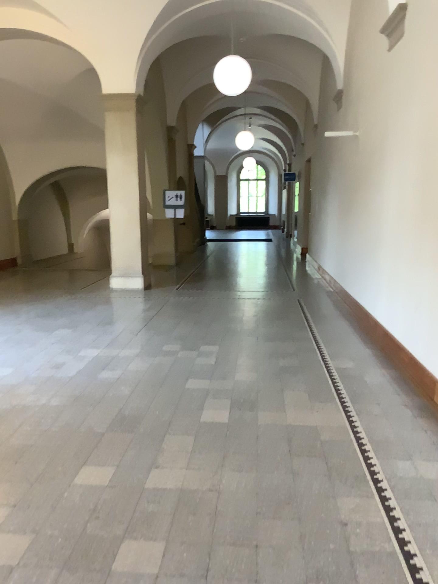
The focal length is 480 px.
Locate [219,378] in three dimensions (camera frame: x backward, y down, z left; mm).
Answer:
(-4230, 813, -8)

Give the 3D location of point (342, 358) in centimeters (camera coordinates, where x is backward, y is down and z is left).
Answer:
(-474, 71, -121)

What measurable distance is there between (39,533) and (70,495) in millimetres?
310

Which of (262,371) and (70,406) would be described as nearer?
(70,406)

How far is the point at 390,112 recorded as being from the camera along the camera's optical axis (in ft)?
15.0

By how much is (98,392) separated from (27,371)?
89 centimetres

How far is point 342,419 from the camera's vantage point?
11.3 feet

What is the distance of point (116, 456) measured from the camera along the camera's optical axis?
2.95 m

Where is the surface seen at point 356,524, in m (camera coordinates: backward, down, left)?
(-2.30, 1.13, -0.65)

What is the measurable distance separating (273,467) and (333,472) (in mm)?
336

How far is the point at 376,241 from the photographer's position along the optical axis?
4945 millimetres

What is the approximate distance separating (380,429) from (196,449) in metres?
1.27

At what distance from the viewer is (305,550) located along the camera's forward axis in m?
2.14

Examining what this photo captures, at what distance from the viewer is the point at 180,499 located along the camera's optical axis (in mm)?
2508

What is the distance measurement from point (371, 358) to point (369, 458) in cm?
191

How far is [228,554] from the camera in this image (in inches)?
83.3

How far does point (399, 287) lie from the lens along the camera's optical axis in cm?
438

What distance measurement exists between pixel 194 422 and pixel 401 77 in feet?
11.2

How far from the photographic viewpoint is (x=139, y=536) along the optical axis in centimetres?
223
